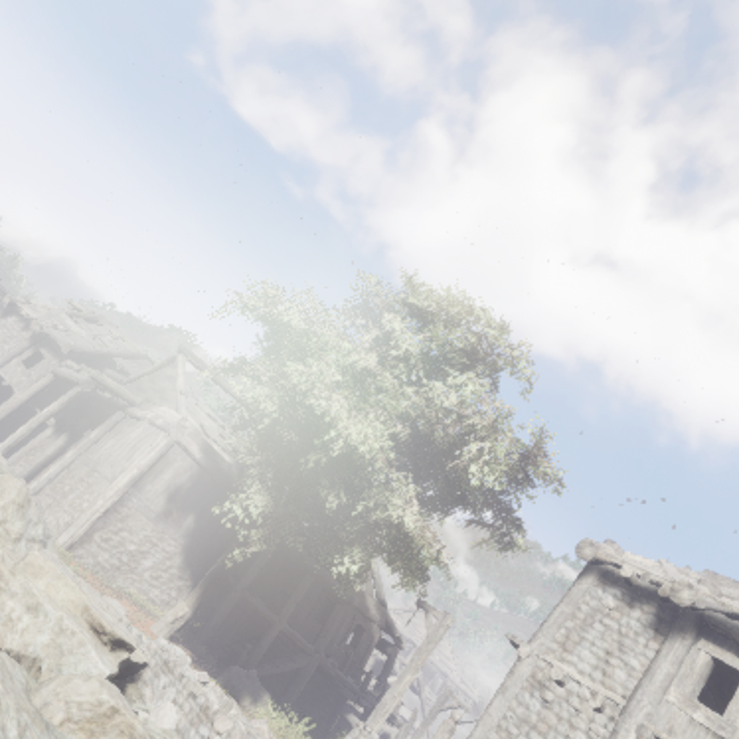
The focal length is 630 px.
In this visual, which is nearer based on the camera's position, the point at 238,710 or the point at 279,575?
the point at 238,710

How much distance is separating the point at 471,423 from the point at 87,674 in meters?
11.3

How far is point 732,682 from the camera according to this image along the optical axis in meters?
16.3

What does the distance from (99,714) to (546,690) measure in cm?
1020

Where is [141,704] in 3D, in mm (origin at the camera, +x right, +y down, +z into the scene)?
(-3914, 5720, 12158)

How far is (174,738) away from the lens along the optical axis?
1146 centimetres

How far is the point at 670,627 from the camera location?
14587mm

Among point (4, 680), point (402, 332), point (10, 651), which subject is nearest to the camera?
point (4, 680)

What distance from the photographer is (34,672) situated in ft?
31.0

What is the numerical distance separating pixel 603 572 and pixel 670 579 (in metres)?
1.92

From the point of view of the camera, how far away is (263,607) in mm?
24554

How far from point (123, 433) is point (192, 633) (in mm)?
7963

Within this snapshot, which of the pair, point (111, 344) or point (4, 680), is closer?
point (4, 680)

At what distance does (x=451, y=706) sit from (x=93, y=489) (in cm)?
1721

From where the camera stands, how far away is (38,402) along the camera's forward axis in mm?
34038

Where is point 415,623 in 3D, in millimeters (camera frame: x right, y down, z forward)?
(5082, 25217, 67988)

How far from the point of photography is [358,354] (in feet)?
54.0

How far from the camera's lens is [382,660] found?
48.6 metres

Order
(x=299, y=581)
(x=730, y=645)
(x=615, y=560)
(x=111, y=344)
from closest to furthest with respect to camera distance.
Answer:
(x=730, y=645) < (x=615, y=560) < (x=299, y=581) < (x=111, y=344)

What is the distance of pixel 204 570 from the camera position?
25.4 metres

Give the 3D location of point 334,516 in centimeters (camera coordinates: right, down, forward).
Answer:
(-85, 384, 1786)

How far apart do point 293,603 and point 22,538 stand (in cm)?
1421
